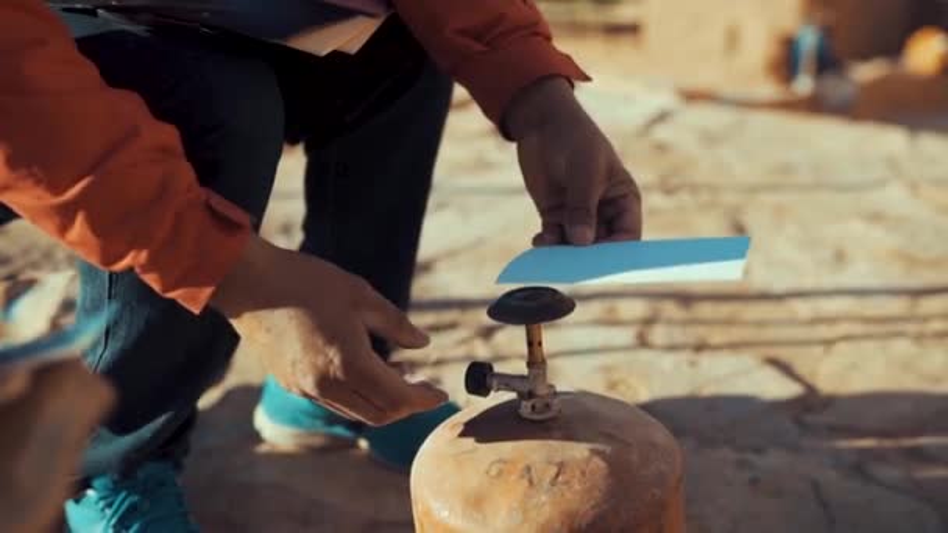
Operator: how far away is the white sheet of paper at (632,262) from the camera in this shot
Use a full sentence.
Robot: As far as I can tell, the white sheet of paper at (632,262) is 1.51 m from the camera.
